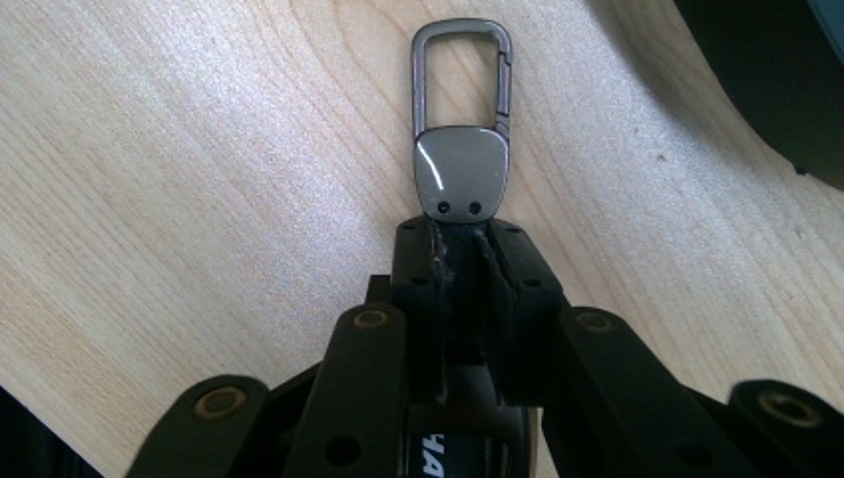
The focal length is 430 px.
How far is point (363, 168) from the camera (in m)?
0.102
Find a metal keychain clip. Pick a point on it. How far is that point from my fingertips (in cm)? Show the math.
Where the fingertips would meet: pixel (455, 264), depth ≈ 11.2 cm
Metal keychain clip: pixel (460, 154), depth ≈ 7.8 cm
Ahead = object depth − fingertip depth = 7.8 − 11.2 = -3.4 cm
Right of the fingertips ≈ -0.2 cm
Down from the fingertips ≈ -2.2 cm
Total distance = √(ahead² + right² + down²) = √((-3.4)² + (-0.2)² + (-2.2)²) = 4.1 cm
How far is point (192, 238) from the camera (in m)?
0.107
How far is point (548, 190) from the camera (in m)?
0.103
